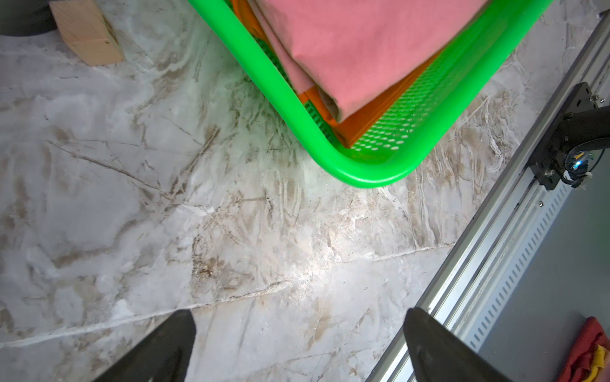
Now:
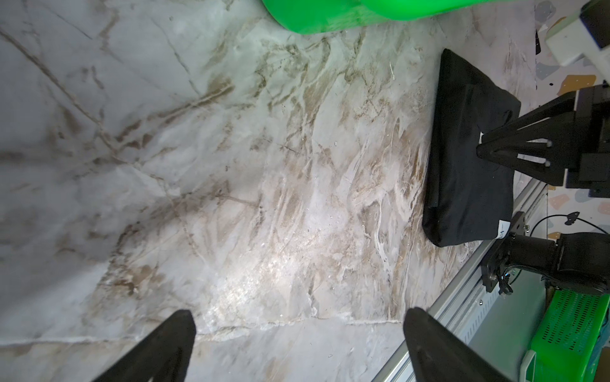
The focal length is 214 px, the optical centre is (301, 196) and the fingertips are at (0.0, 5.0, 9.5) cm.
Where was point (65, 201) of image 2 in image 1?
[161, 236]
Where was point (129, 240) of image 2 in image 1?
[197, 246]
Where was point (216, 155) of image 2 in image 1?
[226, 177]
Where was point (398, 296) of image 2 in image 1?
[421, 226]
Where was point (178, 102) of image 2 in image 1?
[192, 156]
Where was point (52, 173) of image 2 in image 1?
[150, 224]
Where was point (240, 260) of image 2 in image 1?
[266, 237]
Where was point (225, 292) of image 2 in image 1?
[264, 261]
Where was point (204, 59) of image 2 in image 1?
[196, 121]
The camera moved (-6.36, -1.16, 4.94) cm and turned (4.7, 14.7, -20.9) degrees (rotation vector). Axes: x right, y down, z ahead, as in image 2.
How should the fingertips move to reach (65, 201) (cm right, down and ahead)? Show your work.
In image 1: (161, 236)
Lens distortion: small, but non-square pixels can throw off triangulation
Estimated depth ≈ 11.2 cm
Right of the camera = (x - centre x) × depth / focal length = (65 - 301) × 11.2 / 214 = -12.4 cm
Down from the camera = (y - centre y) × depth / focal length = (201 - 196) × 11.2 / 214 = 0.3 cm
From the fingertips = (right, down, depth) - fingertips = (-12.4, 0.3, 11.2) - (0.0, 5.0, 9.5) = (-12.4, -4.7, 1.7) cm
Would the fingertips close on that exact spot? no
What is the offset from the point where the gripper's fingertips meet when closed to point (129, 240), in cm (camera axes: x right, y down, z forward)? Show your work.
In image 1: (197, 246)
Lens distortion: small, but non-square pixels can throw off triangulation
Estimated depth ≈ 12.7 cm
Right of the camera ≈ -10.3 cm
Down from the camera ≈ 2.4 cm
From the fingertips = (right, down, depth) - fingertips = (-10.3, 2.4, 12.7) - (0.0, 5.0, 9.5) = (-10.3, -2.6, 3.2) cm
Would the fingertips close on that exact spot? no
